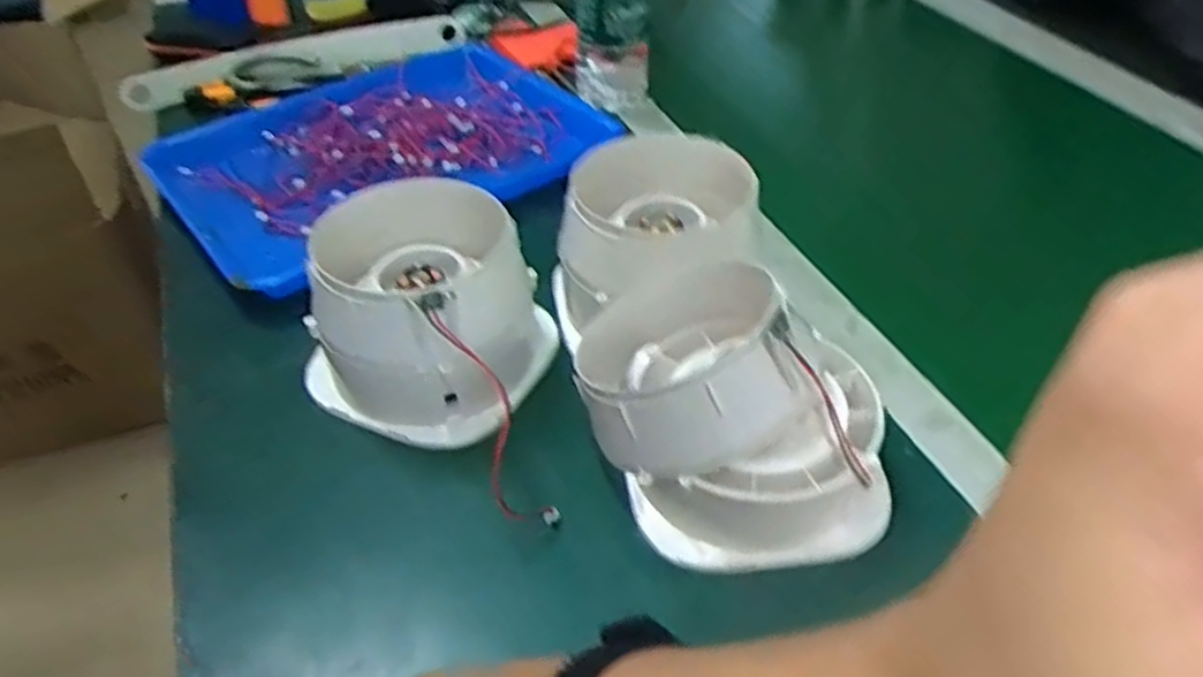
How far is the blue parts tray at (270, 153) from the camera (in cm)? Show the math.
Opposite edges: (186, 230), (579, 99)
Physical span ≈ 35.7 cm
Span in the image = √((579 − 186)² + (230 − 99)²) = 414 px
Focal length ≈ 870 px
Distance = focal length × physical span ÷ span in the image = 870 × 35.7 ÷ 414 = 75.0 cm
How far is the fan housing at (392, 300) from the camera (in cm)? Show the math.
Opposite edges: (430, 177), (430, 449)
Physical span ≈ 16.5 cm
Span in the image = 449 − 177 = 272 px
Distance = focal length × physical span ÷ span in the image = 870 × 16.5 ÷ 272 = 52.8 cm
